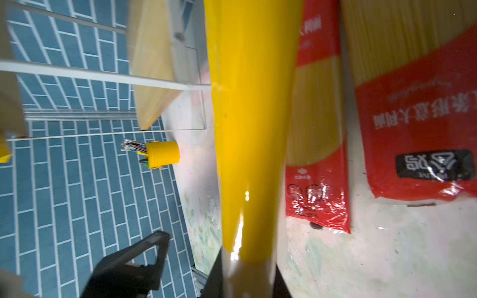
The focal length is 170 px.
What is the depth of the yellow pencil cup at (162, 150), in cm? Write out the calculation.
Actual size ≈ 8.7 cm
Edge pixels: (161, 142), (164, 165)
Apparent size = √((164 - 161)² + (165 - 142)²) = 23 px
Distance from the camera = focal length × actual size / apparent size = 170 × 8.7 / 23 = 64.3 cm
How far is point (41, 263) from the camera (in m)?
0.538
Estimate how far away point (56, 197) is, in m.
0.602
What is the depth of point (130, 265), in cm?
18.4
